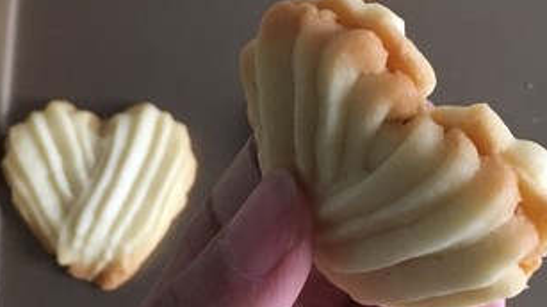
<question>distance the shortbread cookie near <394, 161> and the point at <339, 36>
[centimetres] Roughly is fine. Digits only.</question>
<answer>2</answer>
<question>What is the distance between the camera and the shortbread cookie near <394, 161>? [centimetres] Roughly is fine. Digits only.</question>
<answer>24</answer>
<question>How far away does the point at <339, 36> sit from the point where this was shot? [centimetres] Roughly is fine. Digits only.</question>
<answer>25</answer>
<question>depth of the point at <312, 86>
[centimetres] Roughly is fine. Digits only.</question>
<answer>25</answer>
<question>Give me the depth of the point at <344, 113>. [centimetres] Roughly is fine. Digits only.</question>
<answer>25</answer>
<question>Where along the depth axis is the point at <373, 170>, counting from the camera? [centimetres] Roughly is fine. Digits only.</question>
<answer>25</answer>
